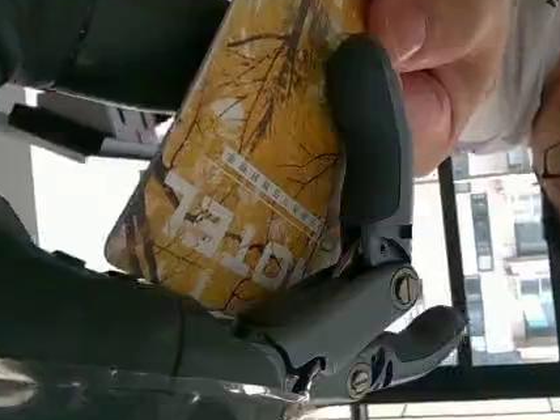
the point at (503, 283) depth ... 3.30 meters
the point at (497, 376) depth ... 3.23 meters
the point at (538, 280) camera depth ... 3.23 meters
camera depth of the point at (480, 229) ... 3.36 meters
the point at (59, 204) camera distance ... 3.21 meters
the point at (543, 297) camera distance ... 3.21 meters
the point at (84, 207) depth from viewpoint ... 3.42 meters
